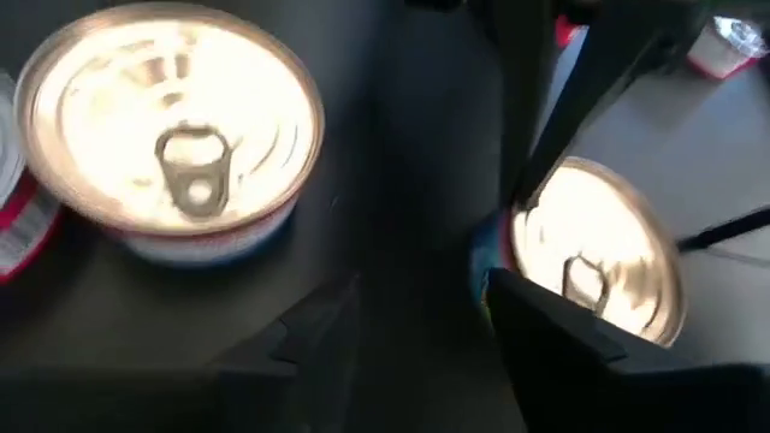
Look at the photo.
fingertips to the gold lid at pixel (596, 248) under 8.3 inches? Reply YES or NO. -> YES
